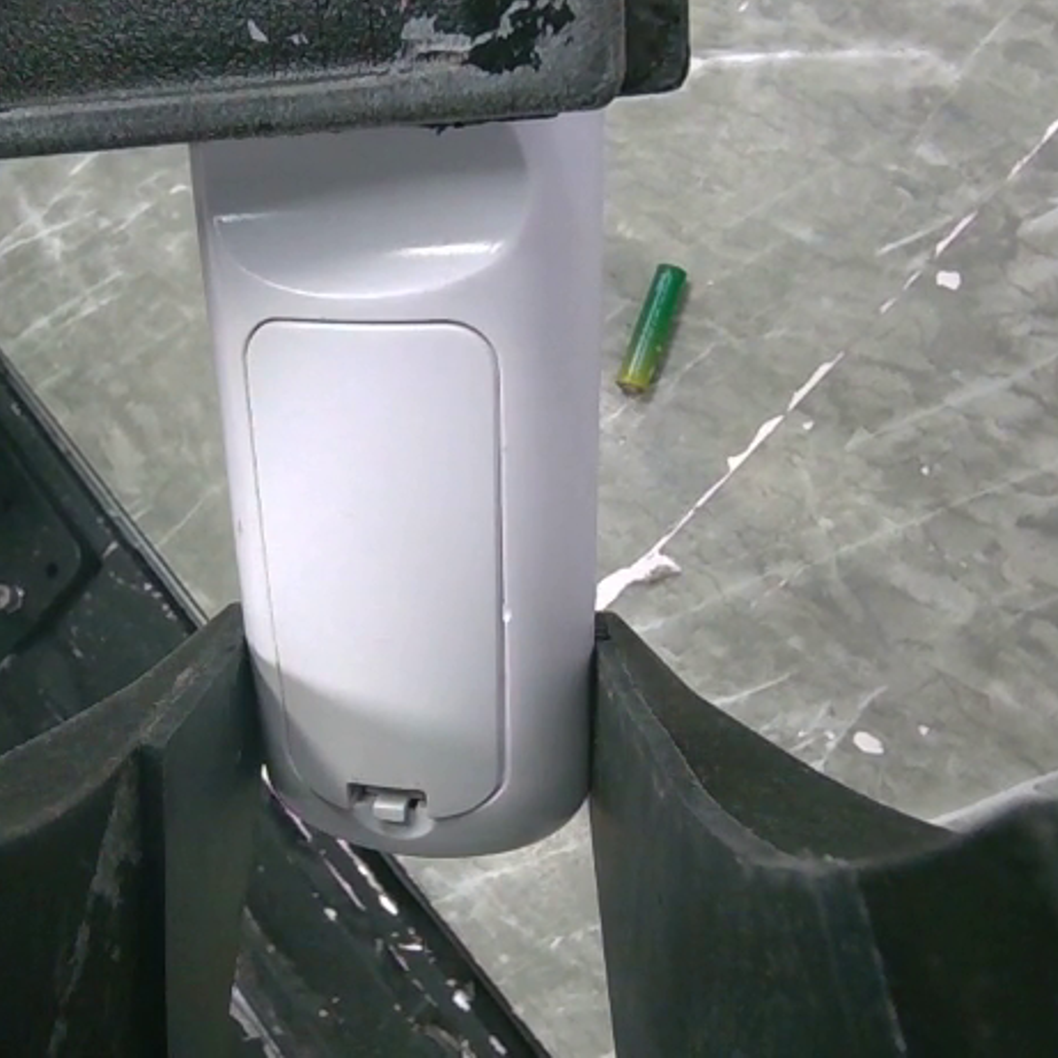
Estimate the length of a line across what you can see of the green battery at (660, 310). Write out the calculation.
Actual size ≈ 4.4 cm
Edges: (633, 393), (675, 266)
Size in pixels = sqrt((675 - 633)^2 + (393 - 266)^2) = 134 px
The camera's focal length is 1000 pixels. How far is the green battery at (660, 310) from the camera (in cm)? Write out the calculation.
Depth = focal length * actual size / size in pixels = 1000 * 4.4 / 134 = 32.8 cm
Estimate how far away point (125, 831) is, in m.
0.078
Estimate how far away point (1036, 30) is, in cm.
31.0
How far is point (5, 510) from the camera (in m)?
0.411
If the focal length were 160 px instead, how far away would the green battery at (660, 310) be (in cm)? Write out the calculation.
Depth = focal length * actual size / size in pixels = 160 * 4.4 / 134 = 5.3 cm
